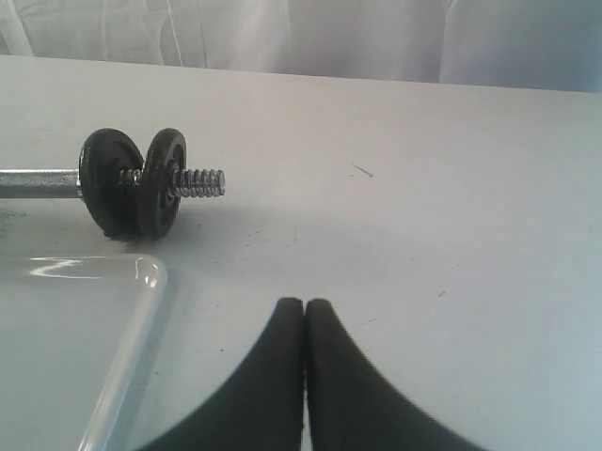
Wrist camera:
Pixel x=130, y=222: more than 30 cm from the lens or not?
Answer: yes
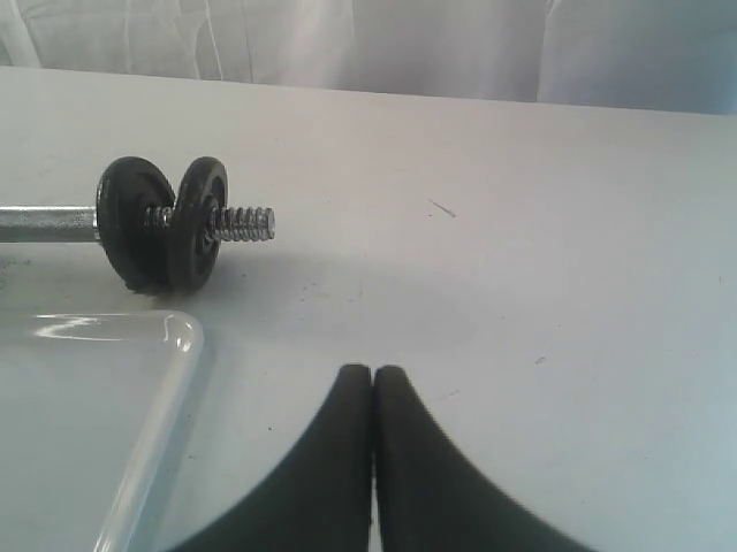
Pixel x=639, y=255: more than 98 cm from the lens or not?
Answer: no
